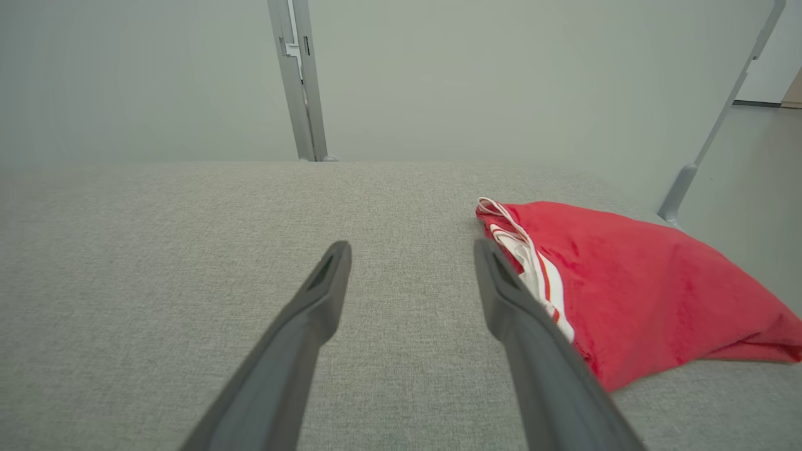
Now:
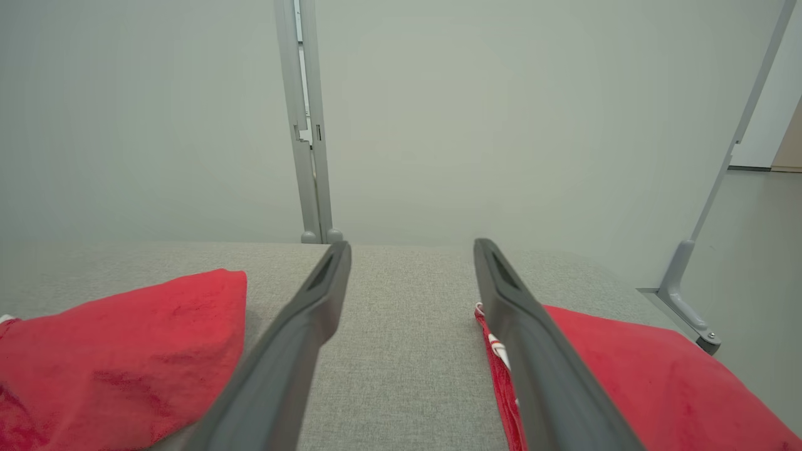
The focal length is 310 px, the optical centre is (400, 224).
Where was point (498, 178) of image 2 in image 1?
[501, 97]
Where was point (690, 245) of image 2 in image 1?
[693, 171]
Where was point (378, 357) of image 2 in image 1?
[379, 249]
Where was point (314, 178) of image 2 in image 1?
[306, 100]
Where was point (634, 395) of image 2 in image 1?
[635, 271]
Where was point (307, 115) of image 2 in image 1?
[293, 28]
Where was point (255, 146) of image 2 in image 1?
[241, 65]
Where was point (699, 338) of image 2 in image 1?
hidden
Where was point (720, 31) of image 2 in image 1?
out of view
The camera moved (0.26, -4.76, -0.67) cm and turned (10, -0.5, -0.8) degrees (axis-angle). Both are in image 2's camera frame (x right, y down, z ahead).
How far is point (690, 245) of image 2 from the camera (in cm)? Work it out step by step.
In image 1: (693, 171)
Lens distortion: too large to triangulate
Depth by eye ≈ 77.1 cm
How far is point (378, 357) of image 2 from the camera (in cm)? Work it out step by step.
In image 1: (379, 249)
Lens distortion: small
With the camera's turn undone = (379, 249) rotated by (-10, 0.5, 0.8) degrees = (380, 304)
Disparity in y = 304 - 357 = -53 px
Pixels from centre = 304 - 224 = 80 px
Depth = (focal length * move down - pixels from centre * move ahead) / disparity = (310 * (-4.76) - 80 * (-0.67)) / (-53) = (-1475.6 - (-53.6)) / (-53) = -1422 / (-53) = 26.8 cm
